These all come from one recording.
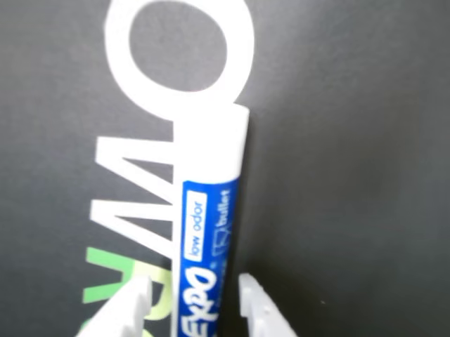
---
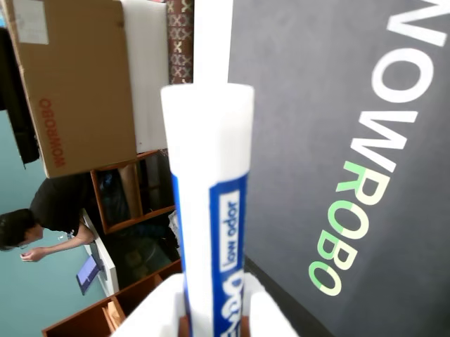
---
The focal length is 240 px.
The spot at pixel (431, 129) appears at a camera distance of 17.8 cm.
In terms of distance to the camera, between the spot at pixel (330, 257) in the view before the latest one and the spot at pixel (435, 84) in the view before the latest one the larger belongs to the spot at pixel (330, 257) in the view before the latest one.
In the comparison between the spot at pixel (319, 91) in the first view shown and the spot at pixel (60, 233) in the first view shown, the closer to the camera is the spot at pixel (319, 91) in the first view shown.
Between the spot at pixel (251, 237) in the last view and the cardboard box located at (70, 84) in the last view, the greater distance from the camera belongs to the cardboard box located at (70, 84) in the last view.
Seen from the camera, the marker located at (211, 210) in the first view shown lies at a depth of 6.3 cm.
